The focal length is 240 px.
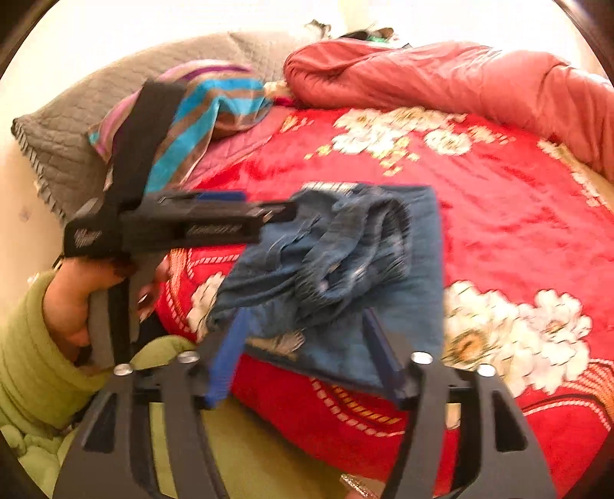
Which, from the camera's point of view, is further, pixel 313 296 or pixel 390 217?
pixel 390 217

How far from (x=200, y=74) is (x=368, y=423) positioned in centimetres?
82.8

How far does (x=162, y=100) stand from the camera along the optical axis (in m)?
0.093

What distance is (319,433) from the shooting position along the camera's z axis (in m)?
0.144

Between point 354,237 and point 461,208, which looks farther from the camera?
point 461,208

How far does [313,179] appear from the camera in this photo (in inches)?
14.95

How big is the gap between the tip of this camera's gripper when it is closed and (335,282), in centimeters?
4.4

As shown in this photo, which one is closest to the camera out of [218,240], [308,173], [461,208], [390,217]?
[218,240]

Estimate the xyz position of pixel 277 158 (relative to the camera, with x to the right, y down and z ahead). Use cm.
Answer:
(-5.8, -20.5, 48.1)

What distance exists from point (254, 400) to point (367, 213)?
0.187m

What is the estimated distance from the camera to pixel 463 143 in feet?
1.178

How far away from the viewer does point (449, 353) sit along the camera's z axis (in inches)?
5.46

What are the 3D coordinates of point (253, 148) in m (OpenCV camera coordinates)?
(-0.151, -0.310, 0.640)

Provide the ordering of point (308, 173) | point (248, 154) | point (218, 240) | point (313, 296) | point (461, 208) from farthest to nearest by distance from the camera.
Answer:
point (248, 154) > point (308, 173) > point (461, 208) > point (313, 296) > point (218, 240)

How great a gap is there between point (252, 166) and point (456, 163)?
1.316 ft

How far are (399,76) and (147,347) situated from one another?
80.6 centimetres

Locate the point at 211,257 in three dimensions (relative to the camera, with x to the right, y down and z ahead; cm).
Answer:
(-12.1, 0.5, 29.2)

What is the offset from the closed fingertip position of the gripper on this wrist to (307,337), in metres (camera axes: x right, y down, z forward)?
(0.001, 0.028, 0.042)

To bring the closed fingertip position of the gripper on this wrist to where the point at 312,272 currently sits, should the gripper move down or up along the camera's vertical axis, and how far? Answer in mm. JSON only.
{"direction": "up", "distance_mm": 23}

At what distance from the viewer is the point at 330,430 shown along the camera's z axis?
14.1cm

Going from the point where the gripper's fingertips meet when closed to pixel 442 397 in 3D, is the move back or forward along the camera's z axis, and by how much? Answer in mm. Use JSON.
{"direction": "back", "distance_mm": 77}

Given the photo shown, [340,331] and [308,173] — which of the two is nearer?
[340,331]

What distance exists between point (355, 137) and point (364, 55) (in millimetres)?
501

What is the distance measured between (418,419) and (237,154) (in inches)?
27.93

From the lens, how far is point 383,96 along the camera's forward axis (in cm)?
57.8

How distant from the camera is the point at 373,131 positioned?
47.4 centimetres

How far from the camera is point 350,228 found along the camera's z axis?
183 millimetres
